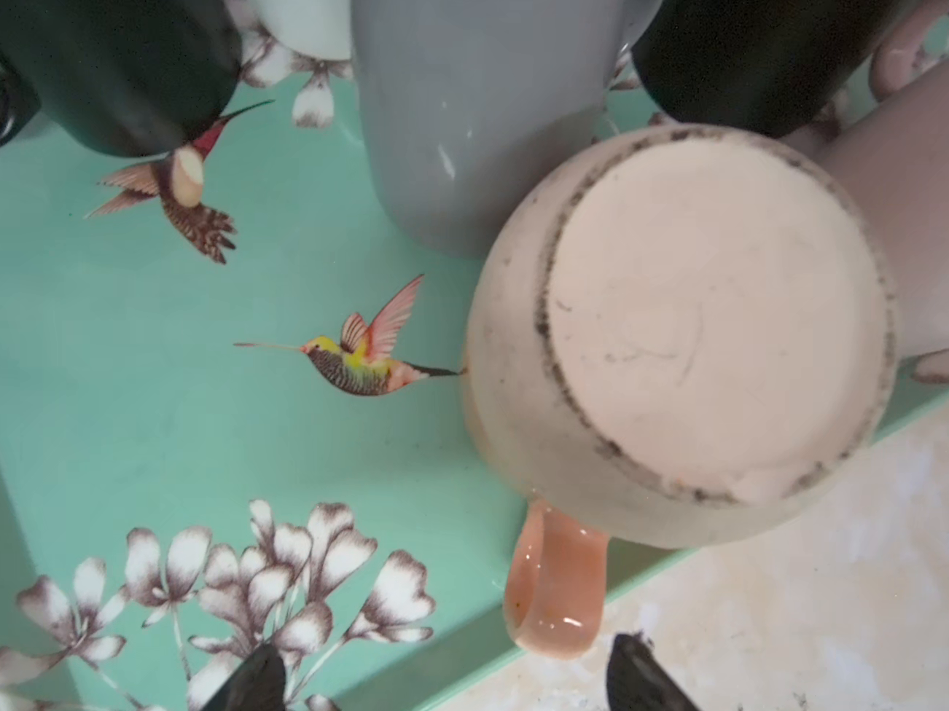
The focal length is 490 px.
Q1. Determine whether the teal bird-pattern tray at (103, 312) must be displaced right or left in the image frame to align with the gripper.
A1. right

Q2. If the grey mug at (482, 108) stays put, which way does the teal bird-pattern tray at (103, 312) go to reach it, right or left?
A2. right

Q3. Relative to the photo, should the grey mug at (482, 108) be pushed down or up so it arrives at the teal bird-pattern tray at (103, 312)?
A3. down

